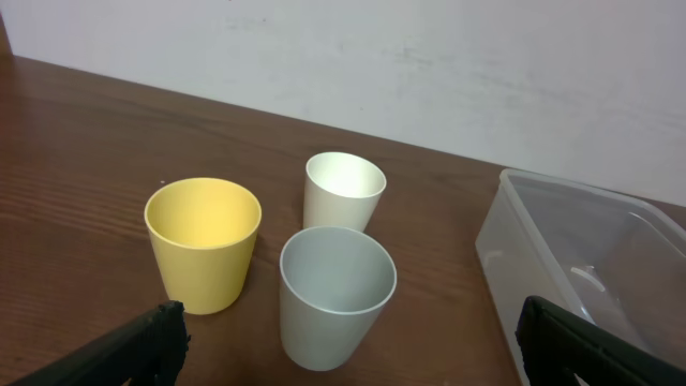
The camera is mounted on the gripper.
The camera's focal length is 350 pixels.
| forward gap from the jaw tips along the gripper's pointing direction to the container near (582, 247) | 27 cm |
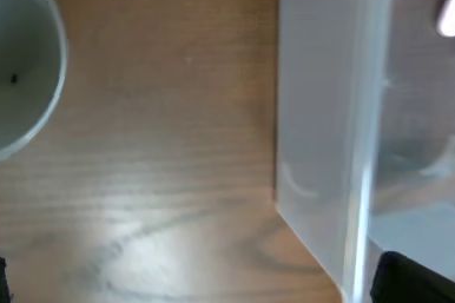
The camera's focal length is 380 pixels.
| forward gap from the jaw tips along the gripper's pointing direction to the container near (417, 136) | 18 cm |
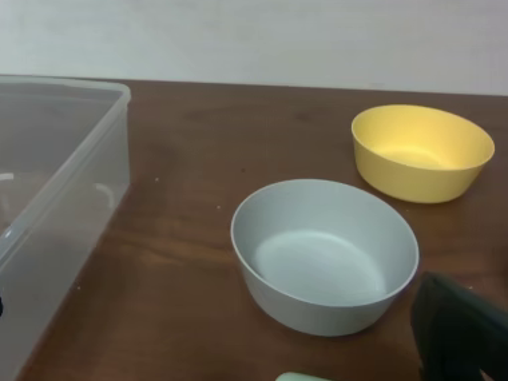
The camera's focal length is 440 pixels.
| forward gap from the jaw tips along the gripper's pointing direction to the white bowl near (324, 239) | 21 cm |
